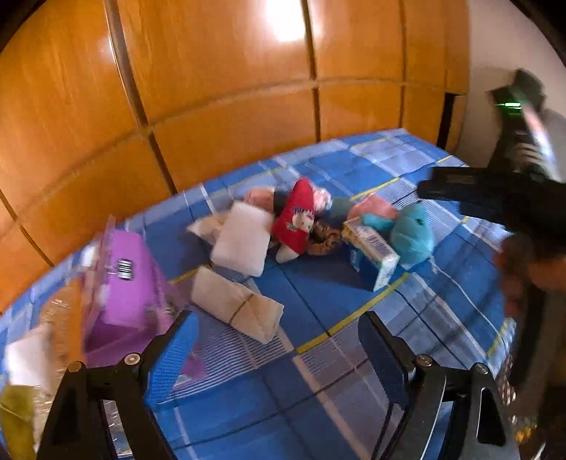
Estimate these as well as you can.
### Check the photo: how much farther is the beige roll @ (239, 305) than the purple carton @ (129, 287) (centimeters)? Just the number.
9.8

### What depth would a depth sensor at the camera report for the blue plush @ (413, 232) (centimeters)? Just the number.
21.6

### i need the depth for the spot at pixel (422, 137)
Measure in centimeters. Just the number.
79.3

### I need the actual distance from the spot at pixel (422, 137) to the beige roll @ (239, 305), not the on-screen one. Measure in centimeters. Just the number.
100.2

